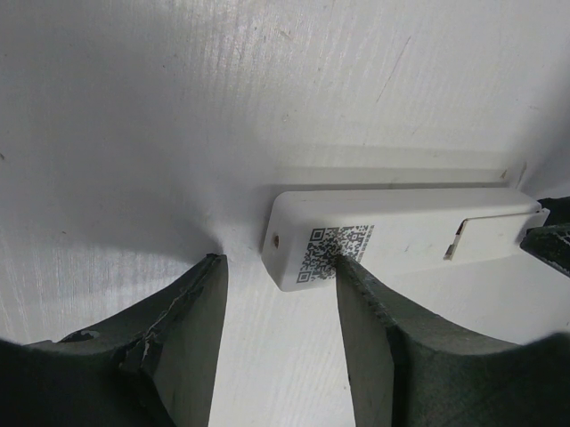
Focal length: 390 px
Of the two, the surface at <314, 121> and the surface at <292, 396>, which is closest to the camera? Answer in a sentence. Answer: That would be the surface at <314, 121>.
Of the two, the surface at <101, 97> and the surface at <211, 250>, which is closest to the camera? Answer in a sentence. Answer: That would be the surface at <101, 97>.
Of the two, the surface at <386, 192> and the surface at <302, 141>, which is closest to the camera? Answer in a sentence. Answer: That would be the surface at <302, 141>.
